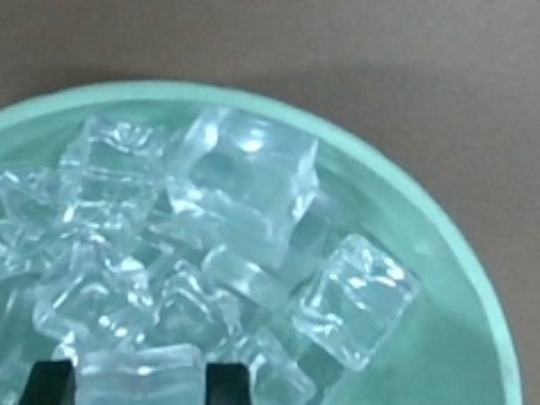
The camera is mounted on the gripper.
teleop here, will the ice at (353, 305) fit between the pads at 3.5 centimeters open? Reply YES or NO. YES
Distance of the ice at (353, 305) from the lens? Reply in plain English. From where the picture was taken, the ice at (353, 305) is about 18.7 centimeters away.
